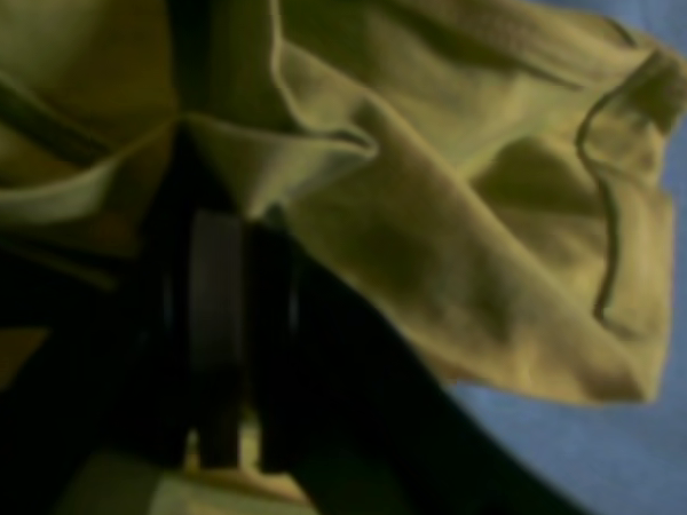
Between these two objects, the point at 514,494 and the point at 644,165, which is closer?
the point at 514,494

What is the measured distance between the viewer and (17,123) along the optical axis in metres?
0.116

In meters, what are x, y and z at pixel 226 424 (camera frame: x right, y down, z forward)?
(-0.018, 0.025, 0.094)

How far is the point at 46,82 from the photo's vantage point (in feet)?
0.386

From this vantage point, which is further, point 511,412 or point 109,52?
point 511,412

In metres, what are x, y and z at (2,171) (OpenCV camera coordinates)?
(-0.067, -0.017, 0.114)

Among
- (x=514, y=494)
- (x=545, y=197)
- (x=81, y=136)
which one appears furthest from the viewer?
(x=545, y=197)

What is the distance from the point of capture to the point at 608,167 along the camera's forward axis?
17.1cm

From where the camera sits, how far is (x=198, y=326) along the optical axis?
0.091 m

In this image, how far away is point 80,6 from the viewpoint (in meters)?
0.120

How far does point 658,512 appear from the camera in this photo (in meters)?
0.209

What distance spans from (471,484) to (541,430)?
0.141 meters

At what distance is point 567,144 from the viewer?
168 mm

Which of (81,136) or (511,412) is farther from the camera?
(511,412)

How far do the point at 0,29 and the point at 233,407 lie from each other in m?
0.086

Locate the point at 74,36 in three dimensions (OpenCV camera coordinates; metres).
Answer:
(-0.054, -0.045, 0.120)

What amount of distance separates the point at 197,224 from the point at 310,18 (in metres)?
0.064

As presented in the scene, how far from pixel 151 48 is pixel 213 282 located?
6.1 centimetres

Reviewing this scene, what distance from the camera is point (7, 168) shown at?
0.115 metres

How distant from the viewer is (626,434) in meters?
0.204

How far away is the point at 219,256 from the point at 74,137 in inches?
1.91

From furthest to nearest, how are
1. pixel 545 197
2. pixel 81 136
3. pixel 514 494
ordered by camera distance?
pixel 545 197 > pixel 81 136 > pixel 514 494

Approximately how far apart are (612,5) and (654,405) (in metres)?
0.121
